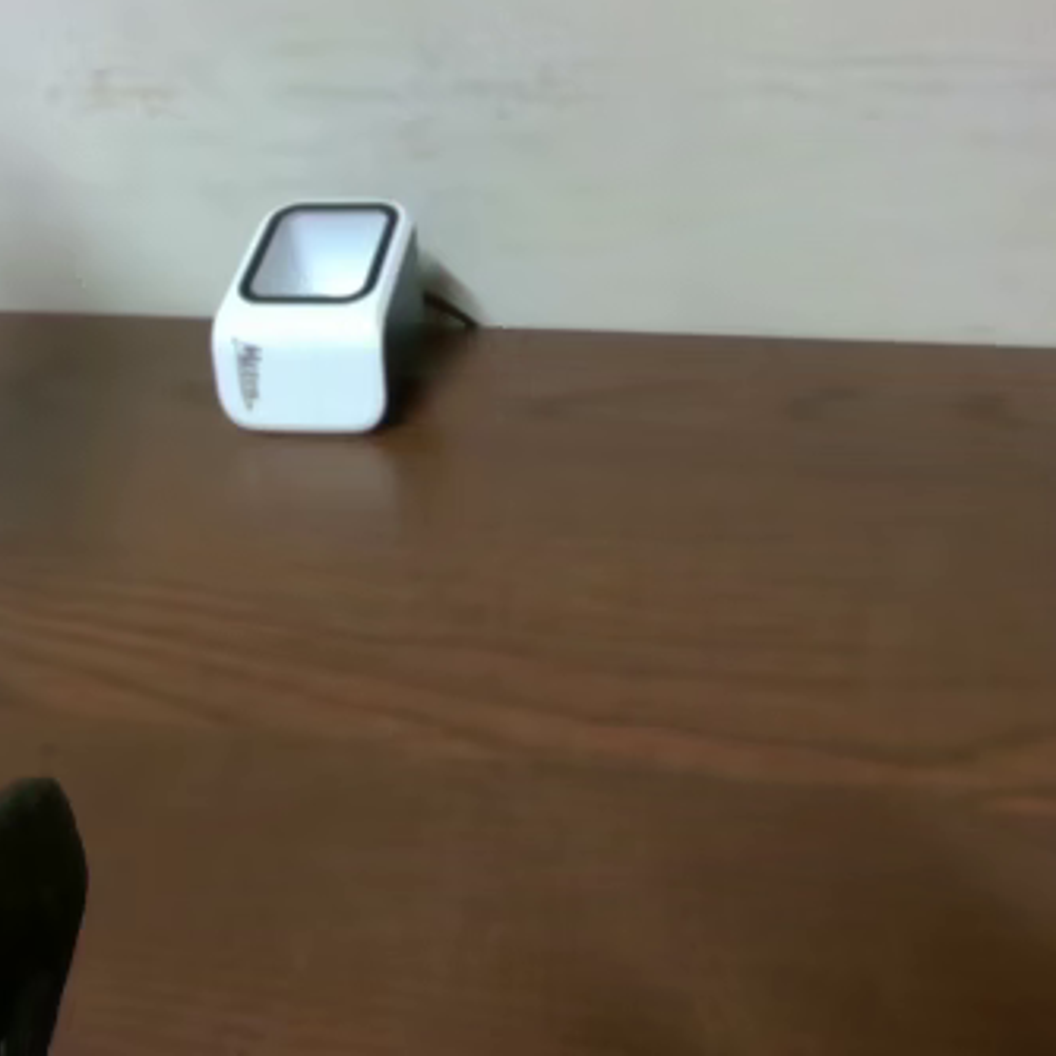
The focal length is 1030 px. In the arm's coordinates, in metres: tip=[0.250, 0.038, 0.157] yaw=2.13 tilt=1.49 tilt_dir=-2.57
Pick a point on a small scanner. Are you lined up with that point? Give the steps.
Small scanner: pixel (320, 311)
Going straight down, the gripper lands: below the picture
Gap right in the picture ≈ -0.132 m
Gap up in the picture ≈ 0.398 m
Picture right, in the arm's axes = (cos(yaw), sin(yaw)) = (cos(2.13), sin(2.13)) = (-0.531, 0.848)
Picture up, in the arm's axes = (-sin(yaw), cos(yaw)) = (-0.848, -0.531)
Move = gap right × picture right + gap up × picture up = -0.132 × (-0.531, 0.848) + 0.398 × (-0.848, -0.531) = (-0.267, -0.323) m
Goal = tip + move = (0.250, 0.038) + (-0.267, -0.323) = (-0.017, -0.285) m
Distance to move = √((-0.267)² + (-0.323)²) = 0.419 m
Lined up (within 0.02 m)? 0.419 ≥ 0.02, so no
